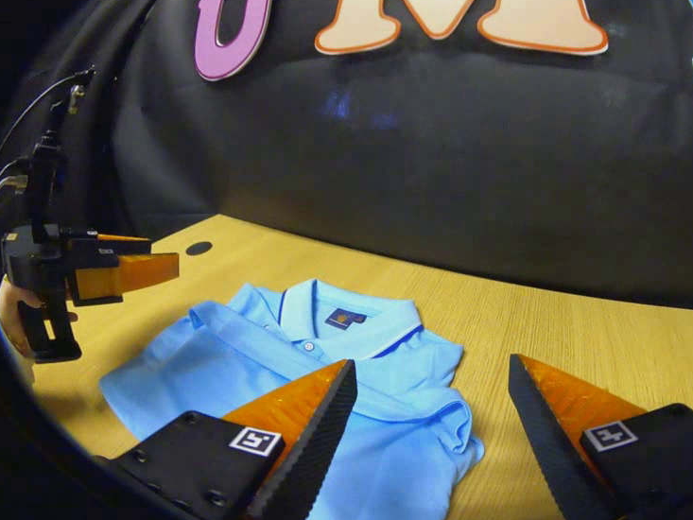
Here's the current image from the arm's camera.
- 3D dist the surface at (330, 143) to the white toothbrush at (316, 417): no white toothbrush visible
- the surface at (216, 102) → the surface at (562, 397) length: 63.5 centimetres
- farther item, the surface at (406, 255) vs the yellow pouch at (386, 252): not in this picture
- light blue polo shirt position in the image: (380, 455)
- the wooden table at (605, 341) distance from viewpoint: 23.2 centimetres
- 3D distance between the surface at (373, 125) and the surface at (343, 332): 28.5 centimetres
